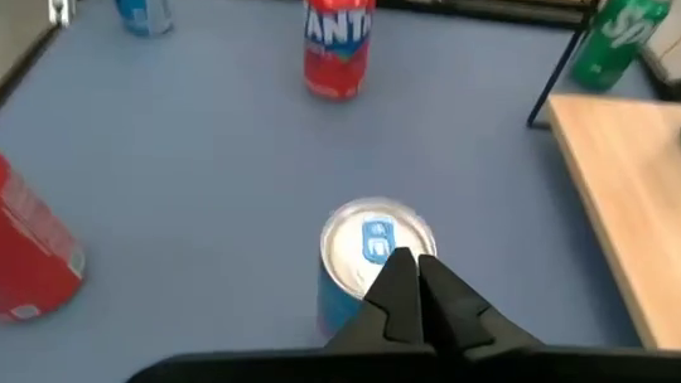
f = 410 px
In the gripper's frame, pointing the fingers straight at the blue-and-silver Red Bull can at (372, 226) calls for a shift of 15 mm left and 22 mm down.
